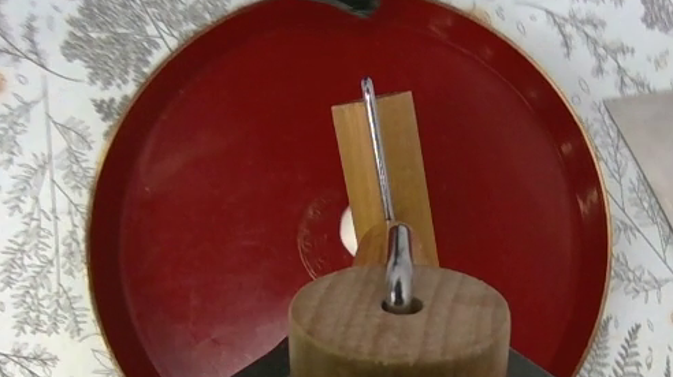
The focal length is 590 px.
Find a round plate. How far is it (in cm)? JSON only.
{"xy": [219, 200], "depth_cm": 35.7}
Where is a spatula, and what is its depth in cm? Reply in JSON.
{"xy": [666, 120], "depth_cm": 39.2}
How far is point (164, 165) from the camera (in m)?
0.36
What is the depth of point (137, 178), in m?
0.35
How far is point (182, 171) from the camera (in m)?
0.36
